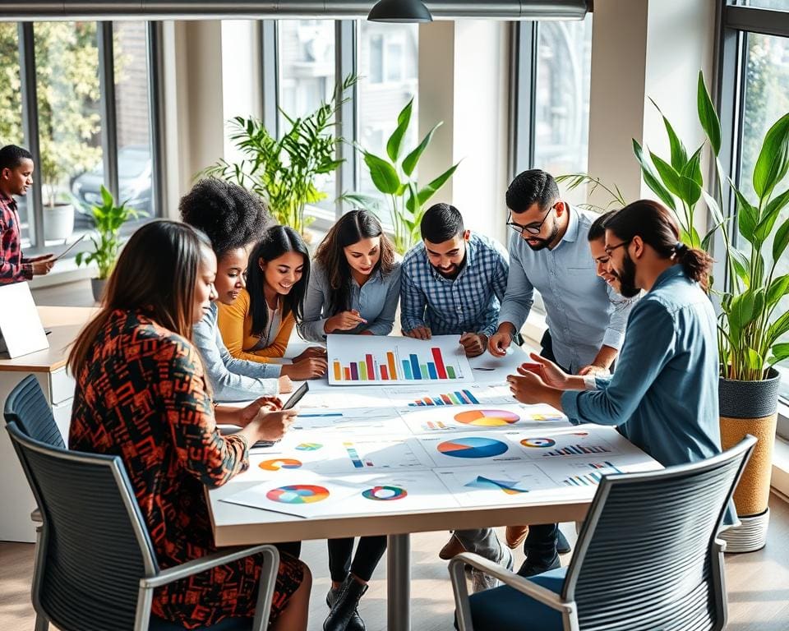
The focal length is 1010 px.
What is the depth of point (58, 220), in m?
8.289
